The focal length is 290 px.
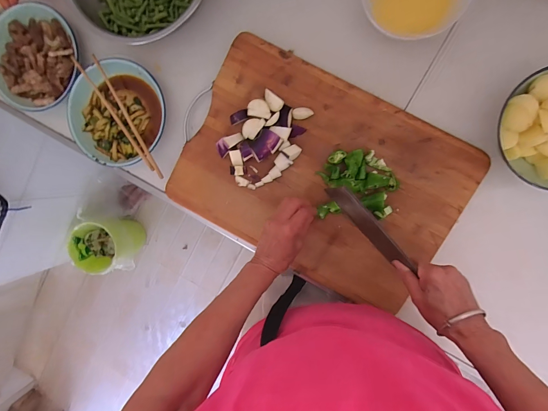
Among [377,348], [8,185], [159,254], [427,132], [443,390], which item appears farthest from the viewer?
[159,254]

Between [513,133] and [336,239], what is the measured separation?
302mm

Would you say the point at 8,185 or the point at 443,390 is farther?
the point at 8,185

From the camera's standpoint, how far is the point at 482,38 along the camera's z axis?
46.8 centimetres

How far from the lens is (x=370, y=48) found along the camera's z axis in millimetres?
516

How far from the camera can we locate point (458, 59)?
477 millimetres

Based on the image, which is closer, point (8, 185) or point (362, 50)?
point (362, 50)

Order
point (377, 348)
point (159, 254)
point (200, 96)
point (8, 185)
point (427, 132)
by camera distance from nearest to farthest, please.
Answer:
point (377, 348) → point (427, 132) → point (200, 96) → point (8, 185) → point (159, 254)

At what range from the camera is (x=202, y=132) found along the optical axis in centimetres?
52.3

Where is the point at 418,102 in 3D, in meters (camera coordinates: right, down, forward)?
(0.244, -0.172, 0.495)

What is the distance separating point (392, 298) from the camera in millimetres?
512

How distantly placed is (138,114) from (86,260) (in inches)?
34.43

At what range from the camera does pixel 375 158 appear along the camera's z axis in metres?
0.486

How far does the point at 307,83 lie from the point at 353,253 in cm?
29.9

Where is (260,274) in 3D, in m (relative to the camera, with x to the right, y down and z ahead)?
(-0.020, 0.098, 0.419)

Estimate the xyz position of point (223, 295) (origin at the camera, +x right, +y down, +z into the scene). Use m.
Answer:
(-0.069, 0.122, 0.399)

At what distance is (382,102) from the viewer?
0.484m

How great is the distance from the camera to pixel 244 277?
1.388ft

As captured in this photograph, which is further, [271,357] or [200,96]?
[200,96]

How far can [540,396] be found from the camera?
291mm

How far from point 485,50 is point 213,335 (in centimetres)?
59.9

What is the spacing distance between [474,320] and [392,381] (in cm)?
19.0

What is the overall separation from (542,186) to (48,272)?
1.738 m
